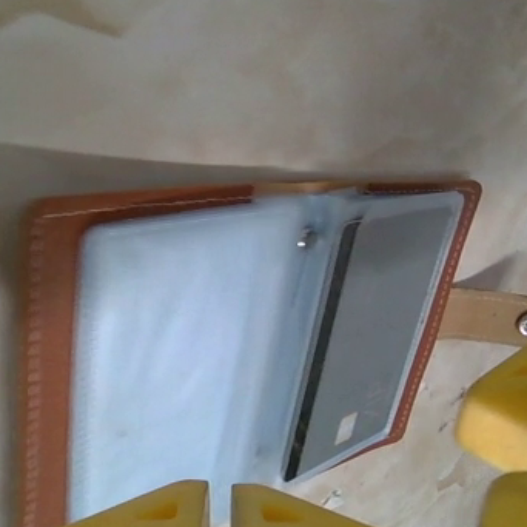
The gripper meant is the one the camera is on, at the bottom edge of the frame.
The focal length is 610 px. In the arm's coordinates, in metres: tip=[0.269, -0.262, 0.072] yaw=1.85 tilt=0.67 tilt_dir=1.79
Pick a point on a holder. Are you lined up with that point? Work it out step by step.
Holder: at (46, 379)
Spot straight below the gripper: (91, 380)
Error right in the picture ~ -0.009 m
Error up in the picture ~ 0.004 m
Picture right, in the arm's axes = (cos(yaw), sin(yaw)) = (cos(1.85), sin(1.85)) = (-0.276, 0.961)
Picture up, in the arm's axes = (-sin(yaw), cos(yaw)) = (-0.961, -0.276)
Move = error right * picture right + error up * picture up = -0.009 * (-0.276, 0.961) + 0.004 * (-0.961, -0.276) = (-0.001, -0.010) m
Target = tip + move = (0.269, -0.262) + (-0.001, -0.010) = (0.268, -0.272) m
Distance to move = sqrt((-0.001)**2 + (-0.010)**2) = 0.010 m
Lined up (within 0.02 m)? 0.010 < 0.02, so yes
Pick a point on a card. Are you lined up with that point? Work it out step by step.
Card: at (375, 324)
Spot straight below the gripper: (91, 380)
Error right in the picture ~ 0.093 m
Error up in the picture ~ -0.023 m (as if seen from straight overhead; perspective puts the point's pixel above the landing spot)
Picture right, in the arm's axes = (cos(yaw), sin(yaw)) = (cos(1.85), sin(1.85)) = (-0.276, 0.961)
Picture up, in the arm's axes = (-sin(yaw), cos(yaw)) = (-0.961, -0.276)
Move = error right * picture right + error up * picture up = 0.093 * (-0.276, 0.961) + (-0.023) * (-0.961, -0.276) = (-0.004, 0.096) m
Target = tip + move = (0.269, -0.262) + (-0.004, 0.096) = (0.265, -0.166) m
Distance to move = sqrt((-0.004)**2 + 0.096**2) = 0.096 m
Lined up (within 0.02 m)? 0.096 >= 0.02, so no
